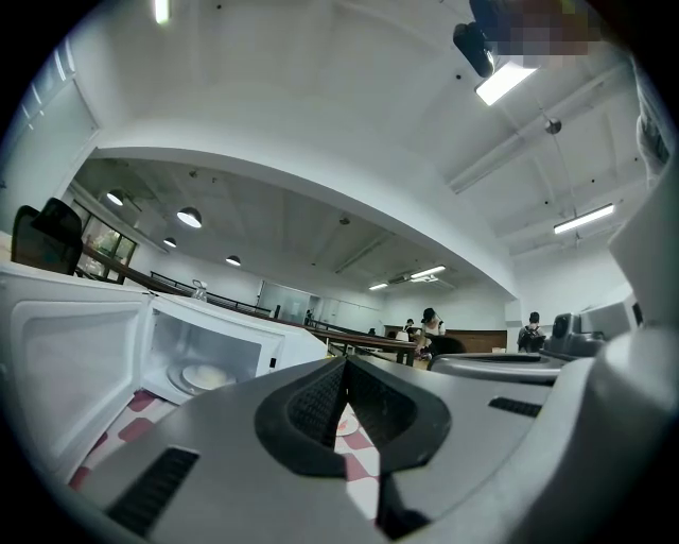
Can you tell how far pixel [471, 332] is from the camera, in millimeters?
3209 mm.
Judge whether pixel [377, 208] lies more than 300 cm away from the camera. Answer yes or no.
no
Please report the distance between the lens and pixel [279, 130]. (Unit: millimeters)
I'd say 1258 mm.
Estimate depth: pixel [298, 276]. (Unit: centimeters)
509.7 cm, roughly.
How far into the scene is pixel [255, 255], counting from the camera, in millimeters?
Somewhere near 4758 mm.
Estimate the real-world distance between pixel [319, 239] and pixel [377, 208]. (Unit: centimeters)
I get 288.0 cm.
